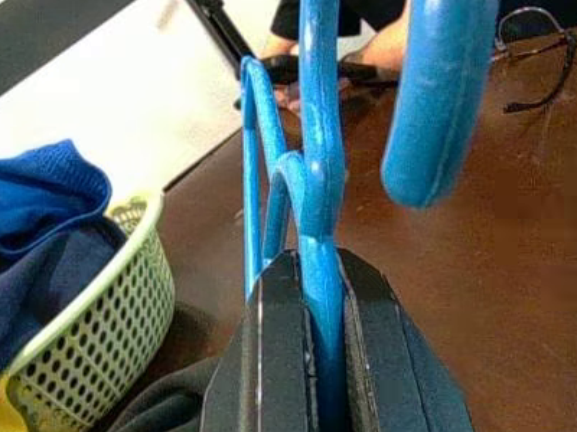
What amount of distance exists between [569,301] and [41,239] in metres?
0.323

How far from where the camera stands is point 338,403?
7.8cm

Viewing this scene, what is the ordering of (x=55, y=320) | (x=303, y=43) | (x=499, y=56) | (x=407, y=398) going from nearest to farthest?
(x=407, y=398)
(x=303, y=43)
(x=55, y=320)
(x=499, y=56)

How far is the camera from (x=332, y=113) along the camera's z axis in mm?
92

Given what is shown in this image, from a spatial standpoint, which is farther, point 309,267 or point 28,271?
point 28,271

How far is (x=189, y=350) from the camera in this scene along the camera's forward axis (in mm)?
422

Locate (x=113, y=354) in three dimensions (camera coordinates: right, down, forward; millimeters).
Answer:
(-117, 93, 393)

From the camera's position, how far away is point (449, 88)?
2.32 inches

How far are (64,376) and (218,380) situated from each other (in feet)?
1.085

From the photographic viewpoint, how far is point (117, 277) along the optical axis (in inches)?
15.21

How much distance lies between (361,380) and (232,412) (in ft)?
0.052

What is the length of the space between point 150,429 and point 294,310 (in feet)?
0.709

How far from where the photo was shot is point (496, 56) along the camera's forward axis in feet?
1.724

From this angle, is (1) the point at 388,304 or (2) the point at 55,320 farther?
(2) the point at 55,320

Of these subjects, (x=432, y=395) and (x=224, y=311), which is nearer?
(x=432, y=395)

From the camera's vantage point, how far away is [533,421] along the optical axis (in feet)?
0.693

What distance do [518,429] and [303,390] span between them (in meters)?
0.170

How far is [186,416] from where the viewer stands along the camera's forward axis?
0.906 ft

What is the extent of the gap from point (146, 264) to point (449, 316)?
9.02 inches

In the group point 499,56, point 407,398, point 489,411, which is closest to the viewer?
point 407,398

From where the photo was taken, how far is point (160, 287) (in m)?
0.440

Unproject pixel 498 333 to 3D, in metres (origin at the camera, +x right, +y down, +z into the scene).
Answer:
(0.089, 0.050, 0.255)

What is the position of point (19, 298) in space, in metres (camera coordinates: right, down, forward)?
(-0.166, 0.051, 0.358)
